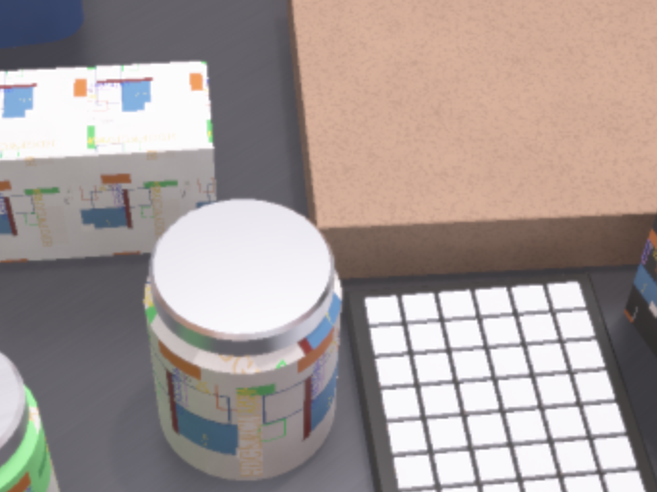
Of the jar at [244, 338] and pixel [93, 222], which is a longer way from the camera? Reply in plain English. -> It would be pixel [93, 222].
Under 30 centimeters from the camera, the box at [76, 159]? -> No
What's the distance from my viewpoint to pixel [352, 363]? Give it in cm. Reply in plain English. -> It's 64.0 centimeters away.
If I'm looking through this camera, how far away is pixel [455, 191]? Give it in cm. Reply in plain English. -> It's roughly 66.3 centimeters from the lens.
depth check: pixel [176, 346] vs pixel [140, 350], which is farther
Reply in plain English. -> It would be pixel [140, 350].
